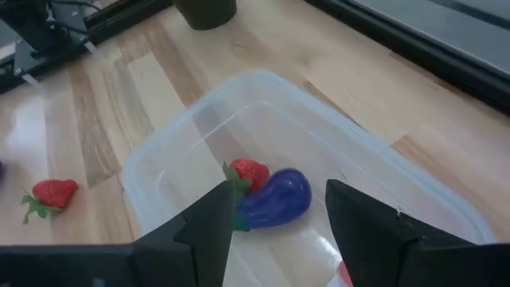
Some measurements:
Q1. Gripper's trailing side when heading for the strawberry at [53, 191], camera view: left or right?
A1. Right

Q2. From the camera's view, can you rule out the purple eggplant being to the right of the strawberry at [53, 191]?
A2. No

